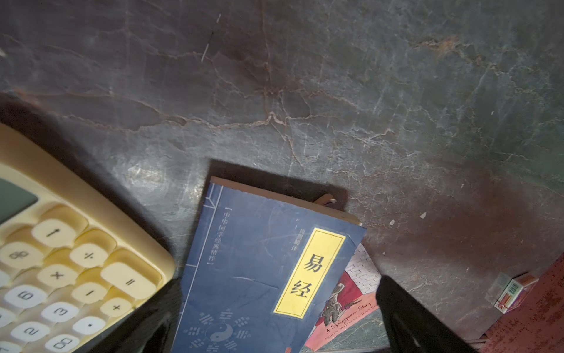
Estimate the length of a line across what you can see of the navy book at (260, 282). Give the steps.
Physical span ~ 12.9 cm
Opposite edges: (186, 262), (326, 300)
Span in the image = sqrt((326 - 186)**2 + (300 - 262)**2) = 145 px
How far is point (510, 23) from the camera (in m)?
0.17
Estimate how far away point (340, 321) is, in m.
0.26
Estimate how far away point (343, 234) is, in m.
0.17
